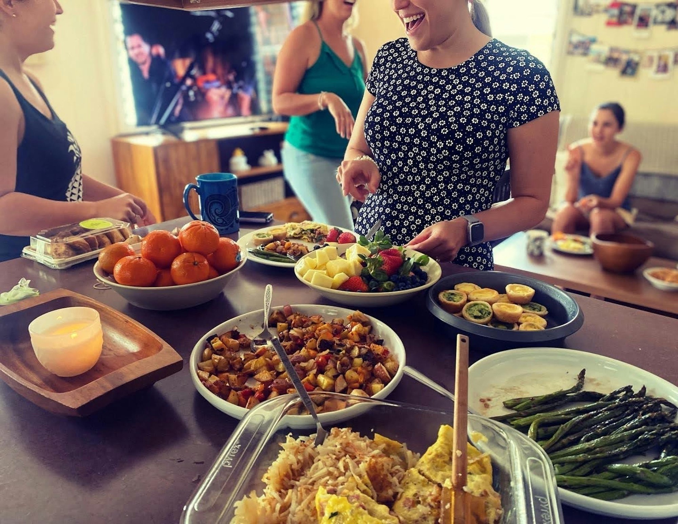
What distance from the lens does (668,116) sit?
4438 mm

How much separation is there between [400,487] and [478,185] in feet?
3.57

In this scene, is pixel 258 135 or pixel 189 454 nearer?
pixel 189 454

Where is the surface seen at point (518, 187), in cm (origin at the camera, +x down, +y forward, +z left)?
(-21, 145, -51)

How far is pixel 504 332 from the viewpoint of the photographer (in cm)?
91

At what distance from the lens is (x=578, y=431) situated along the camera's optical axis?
0.72 m

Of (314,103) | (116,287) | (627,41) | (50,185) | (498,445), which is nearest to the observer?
(498,445)

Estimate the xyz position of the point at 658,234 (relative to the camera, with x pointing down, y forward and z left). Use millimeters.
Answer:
(-207, 3811, -2369)

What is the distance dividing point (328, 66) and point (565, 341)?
1823 mm

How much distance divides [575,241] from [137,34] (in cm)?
333

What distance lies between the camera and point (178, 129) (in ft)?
13.1

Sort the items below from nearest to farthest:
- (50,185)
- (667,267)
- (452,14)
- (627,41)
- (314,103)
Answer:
(452,14), (50,185), (314,103), (667,267), (627,41)

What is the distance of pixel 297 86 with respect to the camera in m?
2.39

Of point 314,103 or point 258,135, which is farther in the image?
point 258,135

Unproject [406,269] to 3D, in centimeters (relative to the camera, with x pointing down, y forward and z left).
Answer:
(2, 113, -15)

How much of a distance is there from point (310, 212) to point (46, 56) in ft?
7.07

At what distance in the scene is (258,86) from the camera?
15.6 ft

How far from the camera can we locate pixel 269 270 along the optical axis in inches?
53.4

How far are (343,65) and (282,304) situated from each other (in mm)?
1646

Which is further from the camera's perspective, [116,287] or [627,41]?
[627,41]

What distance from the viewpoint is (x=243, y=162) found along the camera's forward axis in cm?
429

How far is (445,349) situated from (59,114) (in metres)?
3.46

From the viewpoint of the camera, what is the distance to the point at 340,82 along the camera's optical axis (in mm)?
2438
